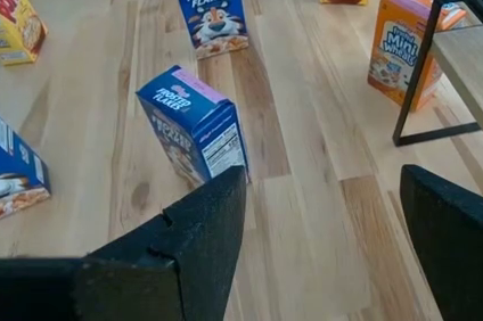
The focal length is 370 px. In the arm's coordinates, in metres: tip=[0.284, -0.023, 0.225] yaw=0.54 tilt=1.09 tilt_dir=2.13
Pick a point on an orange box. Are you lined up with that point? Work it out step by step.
Orange box: at (406, 2)
Where the gripper would land if lowered straight down: below the image
Error right in the image ≈ 0.094 m
Error up in the image ≈ 0.262 m
Image right, in the arm's axes = (cos(yaw), sin(yaw)) = (cos(0.54), sin(0.54)) = (0.858, 0.514)
Image up, in the arm's axes = (-sin(yaw), cos(yaw)) = (-0.514, 0.858)
Move = error right × image right + error up × image up = 0.094 × (0.858, 0.514) + 0.262 × (-0.514, 0.858) = (-0.054, 0.273) m
Target = tip + move = (0.284, -0.023) + (-0.054, 0.273) = (0.230, 0.250) m
Length of the move = √((-0.054)² + 0.273²) = 0.278 m
Lined up (within 0.02 m)? 0.278 ≥ 0.02, so no
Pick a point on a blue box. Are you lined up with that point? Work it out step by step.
Blue box: at (190, 112)
Where the gripper would land if lowered straight down: below the image
Error right in the image ≈ -0.092 m
Error up in the image ≈ 0.127 m
Image right, in the arm's axes = (cos(yaw), sin(yaw)) = (cos(0.54), sin(0.54)) = (0.858, 0.514)
Image up, in the arm's axes = (-sin(yaw), cos(yaw)) = (-0.514, 0.858)
Move = error right × image right + error up × image up = -0.092 × (0.858, 0.514) + 0.127 × (-0.514, 0.858) = (-0.144, 0.062) m
Target = tip + move = (0.284, -0.023) + (-0.144, 0.062) = (0.140, 0.039) m
Length of the move = √((-0.144)² + 0.062²) = 0.157 m
Lined up (within 0.02 m)? 0.157 ≥ 0.02, so no
